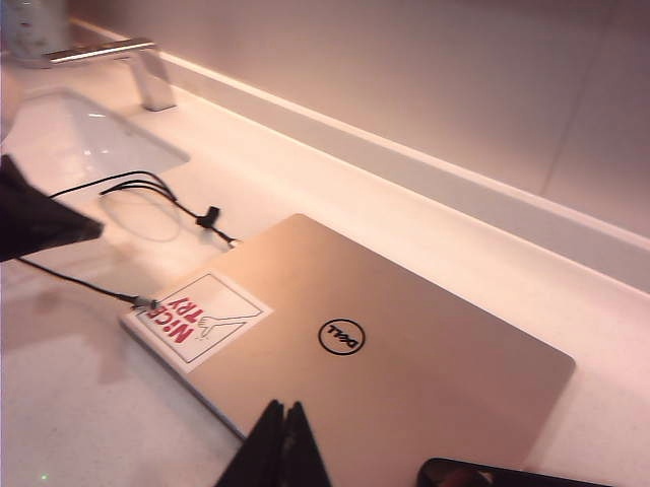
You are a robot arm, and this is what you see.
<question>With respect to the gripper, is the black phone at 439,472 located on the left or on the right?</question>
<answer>right</answer>
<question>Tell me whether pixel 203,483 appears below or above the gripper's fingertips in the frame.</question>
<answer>below</answer>
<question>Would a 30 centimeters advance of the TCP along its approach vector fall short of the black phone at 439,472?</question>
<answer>no</answer>
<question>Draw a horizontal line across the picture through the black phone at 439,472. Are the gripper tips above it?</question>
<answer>yes</answer>
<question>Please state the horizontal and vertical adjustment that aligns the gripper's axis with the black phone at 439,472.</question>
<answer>right: 7.4 centimeters and down: 19.2 centimeters</answer>
